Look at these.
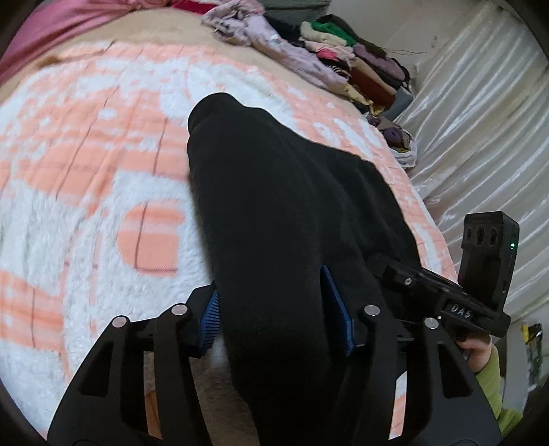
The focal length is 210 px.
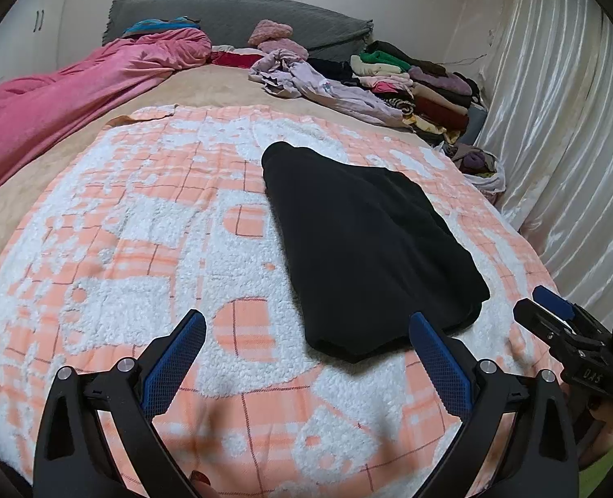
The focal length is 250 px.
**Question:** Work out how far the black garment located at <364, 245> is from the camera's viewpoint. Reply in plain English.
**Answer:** I'd estimate 20.3 cm.

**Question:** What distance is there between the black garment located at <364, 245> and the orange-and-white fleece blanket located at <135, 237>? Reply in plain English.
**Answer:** 21.5 cm or so.

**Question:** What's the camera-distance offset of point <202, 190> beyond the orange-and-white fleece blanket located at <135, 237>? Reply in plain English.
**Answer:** Just about 7.4 cm.

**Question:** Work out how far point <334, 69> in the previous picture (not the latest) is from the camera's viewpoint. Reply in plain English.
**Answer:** 116.8 cm from the camera.

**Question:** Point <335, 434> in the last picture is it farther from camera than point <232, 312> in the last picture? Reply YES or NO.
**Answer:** NO

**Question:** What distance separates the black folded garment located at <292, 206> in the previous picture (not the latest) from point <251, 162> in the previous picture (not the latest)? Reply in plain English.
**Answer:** Straight line: 3.4 cm.

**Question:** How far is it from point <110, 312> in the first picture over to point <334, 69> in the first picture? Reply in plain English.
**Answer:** About 162.7 cm apart.

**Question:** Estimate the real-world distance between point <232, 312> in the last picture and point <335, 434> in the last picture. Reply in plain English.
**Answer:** Best guess: 12.1 cm.

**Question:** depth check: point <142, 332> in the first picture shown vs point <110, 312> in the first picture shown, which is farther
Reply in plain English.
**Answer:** Point <110, 312> in the first picture shown, I'd say.

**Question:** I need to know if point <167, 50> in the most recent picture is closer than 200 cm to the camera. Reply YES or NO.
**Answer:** YES

